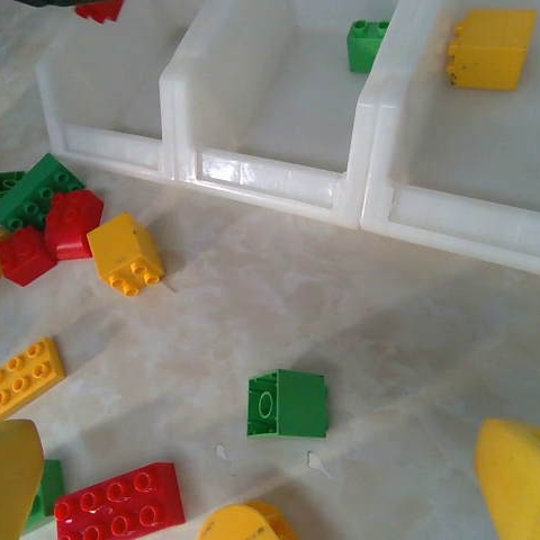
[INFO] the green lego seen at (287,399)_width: 42 millimetres
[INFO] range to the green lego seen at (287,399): 215 millimetres
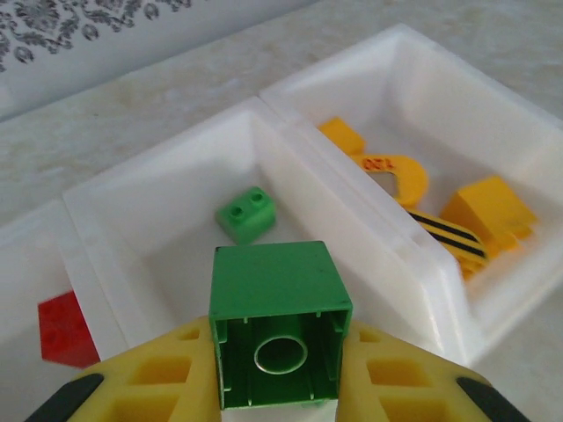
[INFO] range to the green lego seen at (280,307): 76 millimetres
